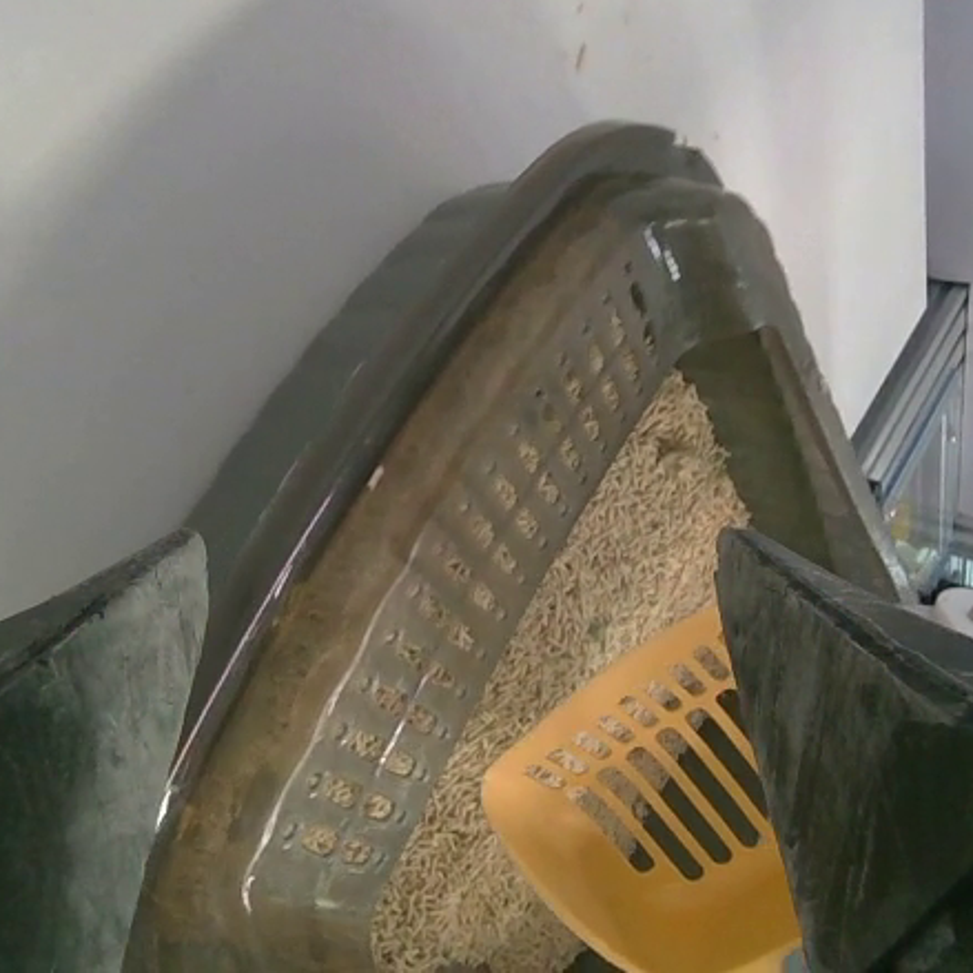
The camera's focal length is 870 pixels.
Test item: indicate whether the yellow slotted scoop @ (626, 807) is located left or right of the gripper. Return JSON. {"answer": "right"}
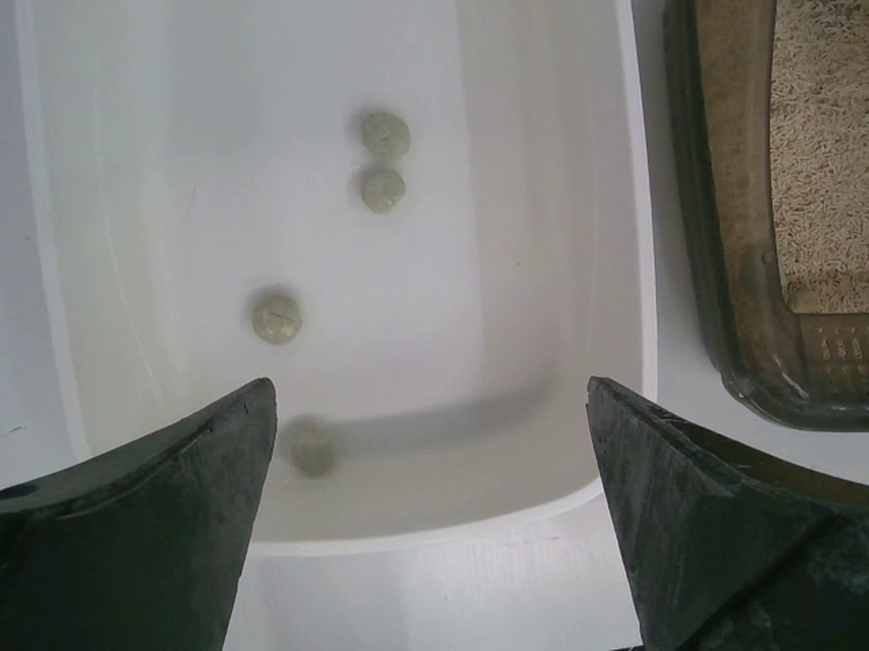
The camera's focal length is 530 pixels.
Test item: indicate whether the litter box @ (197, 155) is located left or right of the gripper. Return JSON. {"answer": "left"}
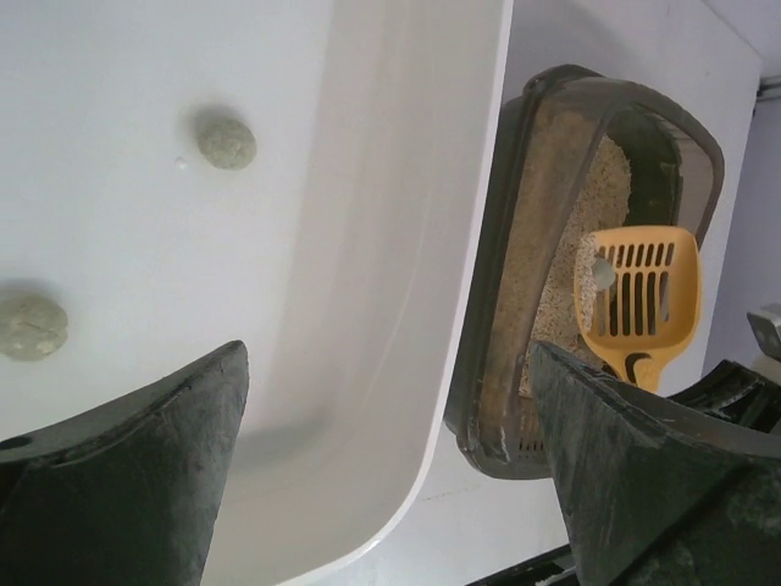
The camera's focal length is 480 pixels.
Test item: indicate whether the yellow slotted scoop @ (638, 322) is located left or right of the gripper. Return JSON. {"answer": "right"}
